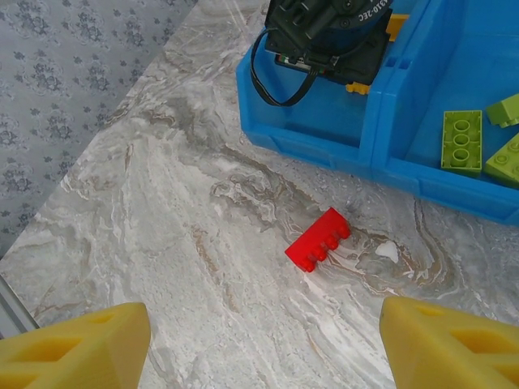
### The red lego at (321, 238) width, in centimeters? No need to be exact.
3

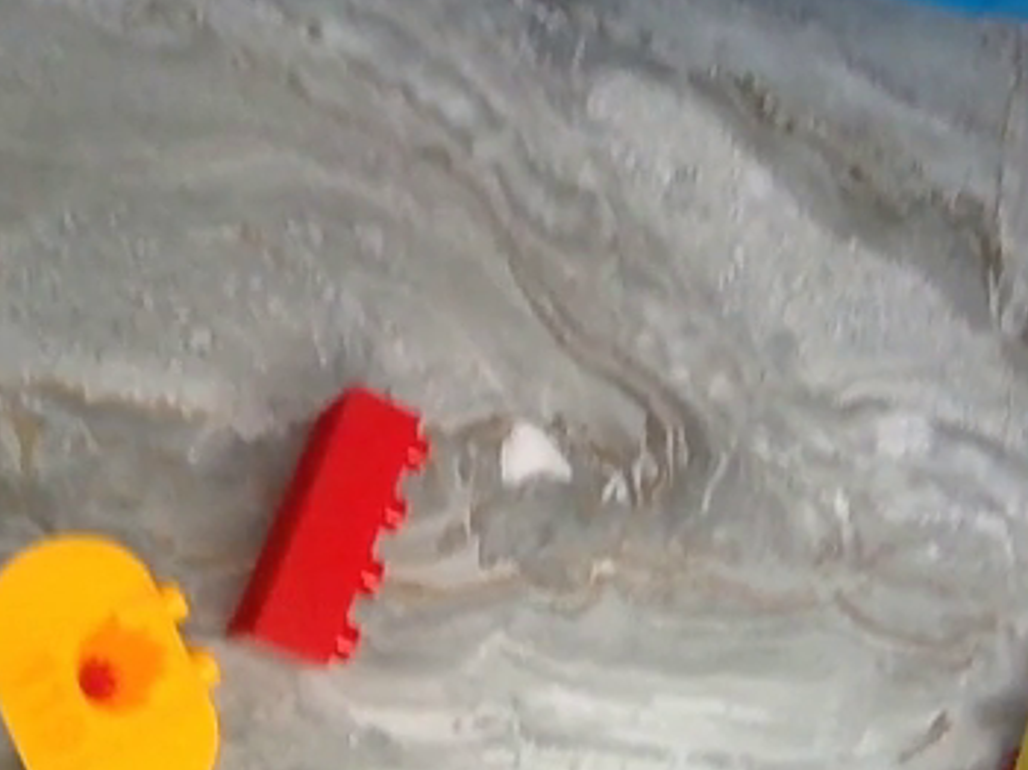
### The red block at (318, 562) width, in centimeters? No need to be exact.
2

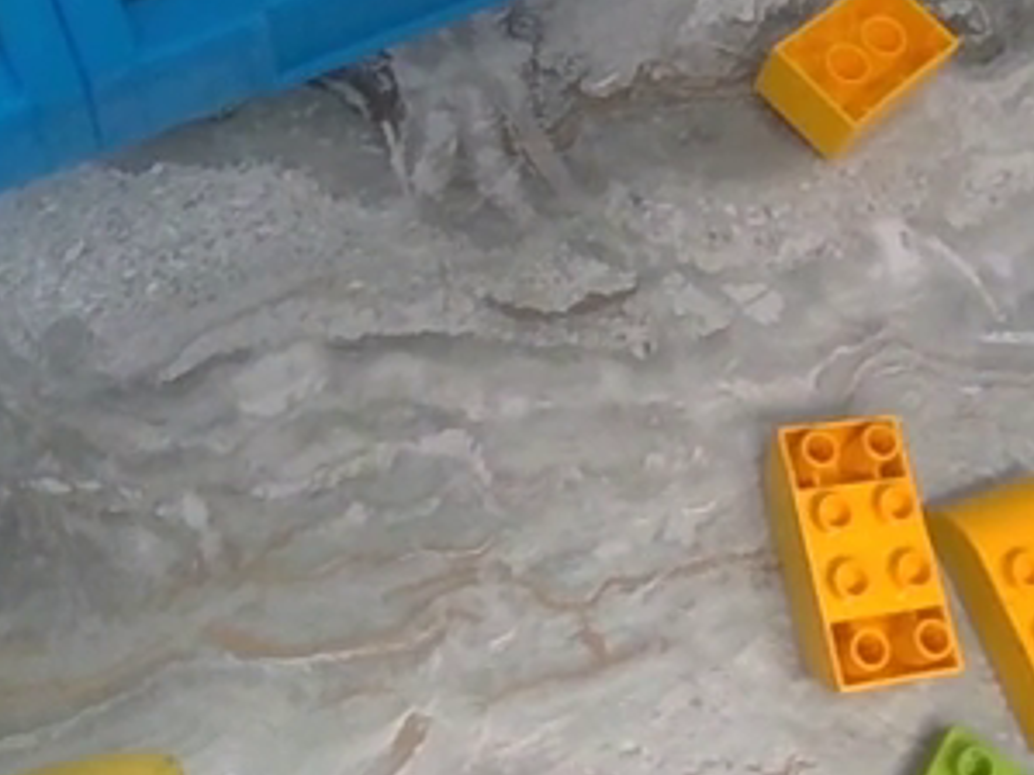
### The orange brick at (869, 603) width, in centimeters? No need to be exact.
3

